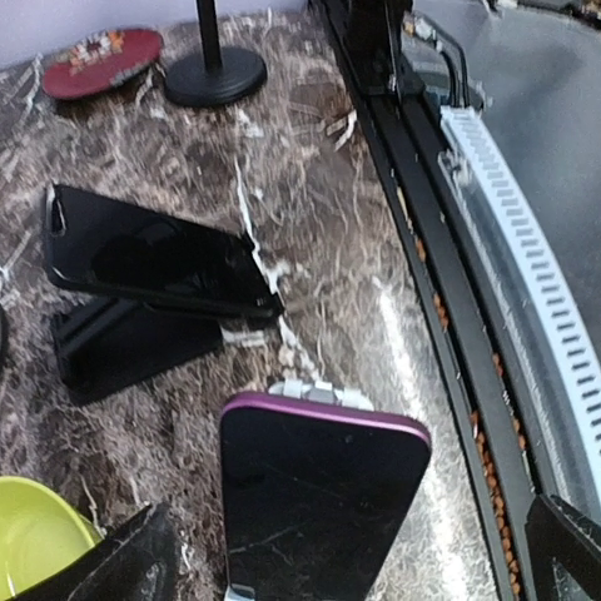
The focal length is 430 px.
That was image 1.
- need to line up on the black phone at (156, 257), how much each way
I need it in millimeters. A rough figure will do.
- Left by 103 millimeters; up by 23 millimeters.
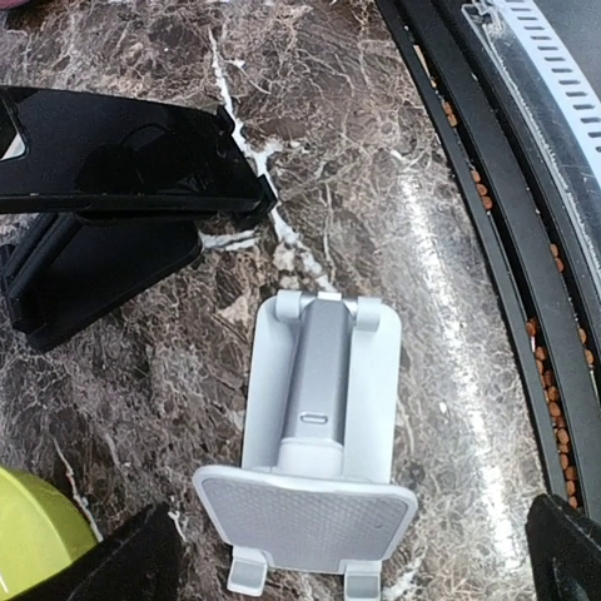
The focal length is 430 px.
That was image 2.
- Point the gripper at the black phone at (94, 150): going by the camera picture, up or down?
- Up.
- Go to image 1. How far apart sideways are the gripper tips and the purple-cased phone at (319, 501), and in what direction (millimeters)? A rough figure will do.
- Left by 12 millimeters.
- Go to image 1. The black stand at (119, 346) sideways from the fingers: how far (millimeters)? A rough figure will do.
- Left by 152 millimeters.
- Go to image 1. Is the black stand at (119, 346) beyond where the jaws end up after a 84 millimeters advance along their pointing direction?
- Yes.
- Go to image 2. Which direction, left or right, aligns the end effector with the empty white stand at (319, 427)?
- Left.
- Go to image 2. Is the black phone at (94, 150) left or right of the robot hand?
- Left.
